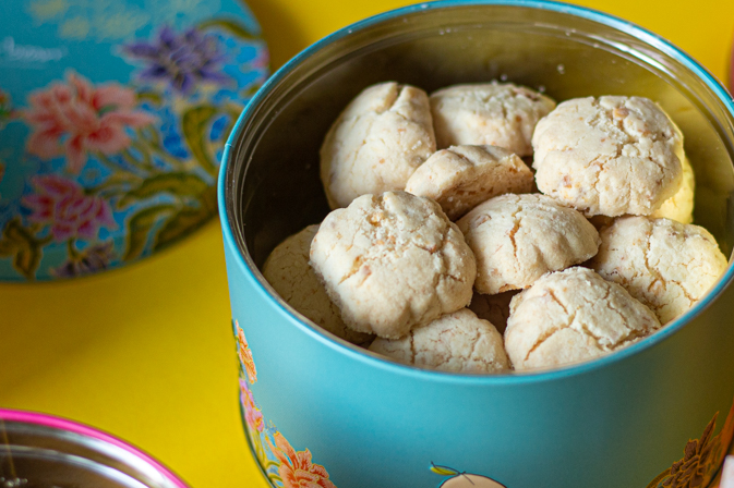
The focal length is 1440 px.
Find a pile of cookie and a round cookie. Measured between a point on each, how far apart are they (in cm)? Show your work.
Pile of cookie: at (498, 229), depth ≈ 38.9 cm
Round cookie: at (393, 263), depth ≈ 37.5 cm
Gap across the image ≈ 2.9 cm
Depth gap = 38.9 - 37.5 = 1.4 cm
Distance = √(gap across the image² + depth gap²) = √(2.9² + 1.4²) = 3.2 cm
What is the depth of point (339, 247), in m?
0.379
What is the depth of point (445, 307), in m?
0.379
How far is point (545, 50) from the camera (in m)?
0.456
